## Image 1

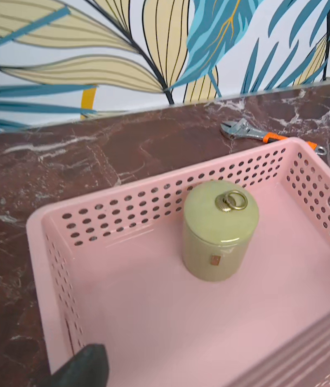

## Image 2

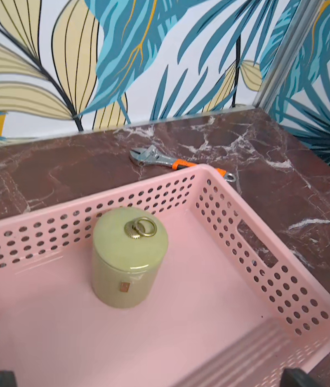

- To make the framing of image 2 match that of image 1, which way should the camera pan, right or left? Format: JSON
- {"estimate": "left"}
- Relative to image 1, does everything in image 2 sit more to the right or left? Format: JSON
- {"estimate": "left"}
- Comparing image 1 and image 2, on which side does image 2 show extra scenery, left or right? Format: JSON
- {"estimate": "right"}
